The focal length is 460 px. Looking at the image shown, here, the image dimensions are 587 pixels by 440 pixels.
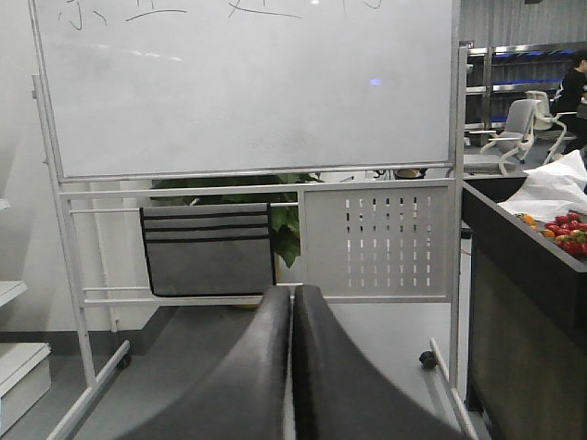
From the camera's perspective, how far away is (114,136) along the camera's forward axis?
1.361m

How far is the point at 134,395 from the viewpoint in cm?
172.1

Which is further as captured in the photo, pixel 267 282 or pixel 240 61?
pixel 267 282

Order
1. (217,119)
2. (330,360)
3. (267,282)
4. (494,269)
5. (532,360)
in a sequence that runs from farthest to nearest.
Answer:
(267,282), (217,119), (494,269), (532,360), (330,360)

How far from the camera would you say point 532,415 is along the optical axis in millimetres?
1096

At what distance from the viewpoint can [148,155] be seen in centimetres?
137.0

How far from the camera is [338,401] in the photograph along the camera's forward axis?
0.069 meters

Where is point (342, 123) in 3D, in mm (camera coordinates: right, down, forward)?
(139, -274, 1297)

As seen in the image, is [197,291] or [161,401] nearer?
[197,291]

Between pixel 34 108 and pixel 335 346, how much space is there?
1922mm

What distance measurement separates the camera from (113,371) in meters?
1.843

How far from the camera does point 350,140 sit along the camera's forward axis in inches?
51.53

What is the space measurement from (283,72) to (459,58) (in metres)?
0.475

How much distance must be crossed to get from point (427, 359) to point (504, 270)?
74.0cm

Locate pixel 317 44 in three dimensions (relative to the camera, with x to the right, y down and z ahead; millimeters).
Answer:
(65, -477, 1236)

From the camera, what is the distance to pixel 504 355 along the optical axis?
4.010ft

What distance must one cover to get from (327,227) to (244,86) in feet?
1.580

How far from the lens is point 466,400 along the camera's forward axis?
1544 mm

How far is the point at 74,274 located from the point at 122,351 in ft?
1.605

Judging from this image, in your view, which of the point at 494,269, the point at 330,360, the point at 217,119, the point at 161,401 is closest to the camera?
the point at 330,360

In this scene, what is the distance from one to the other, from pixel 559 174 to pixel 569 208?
0.496 feet

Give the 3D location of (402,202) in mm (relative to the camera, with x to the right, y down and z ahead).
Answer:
(321, -52, 1350)

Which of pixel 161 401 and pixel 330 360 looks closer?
pixel 330 360
